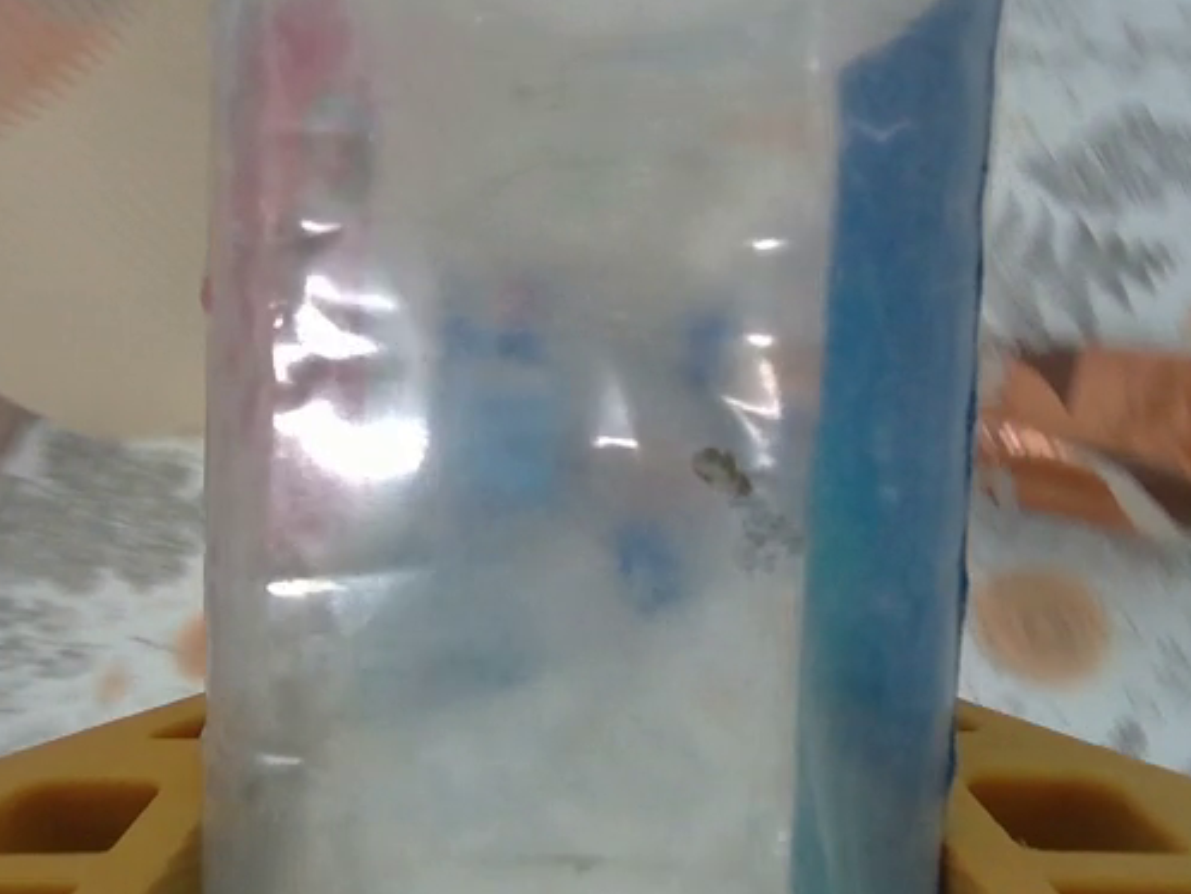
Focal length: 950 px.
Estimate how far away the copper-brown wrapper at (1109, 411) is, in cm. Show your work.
Physical size ≈ 5.5 cm
Opposite edges: (1087, 522), (1122, 348)
Size in pixels = sqrt((1122 - 1087)^2 + (522 - 348)^2) = 177 px
Distance from the camera = focal length * physical size / size in pixels = 950 * 5.5 / 177 = 29.5 cm
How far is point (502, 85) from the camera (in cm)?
6.4
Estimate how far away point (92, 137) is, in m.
0.328
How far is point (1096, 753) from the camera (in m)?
0.073
